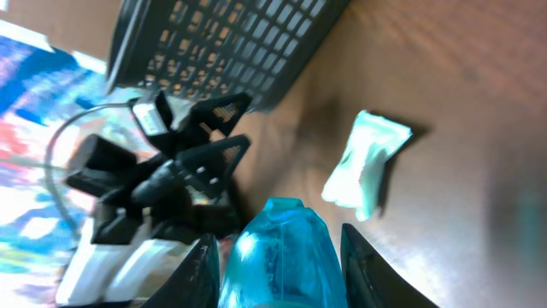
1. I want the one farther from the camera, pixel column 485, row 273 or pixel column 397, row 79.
Pixel column 397, row 79.
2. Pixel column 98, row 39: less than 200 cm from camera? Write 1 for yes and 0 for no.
1
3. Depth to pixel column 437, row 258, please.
26.8 cm.
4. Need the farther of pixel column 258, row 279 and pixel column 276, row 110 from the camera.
Pixel column 276, row 110.
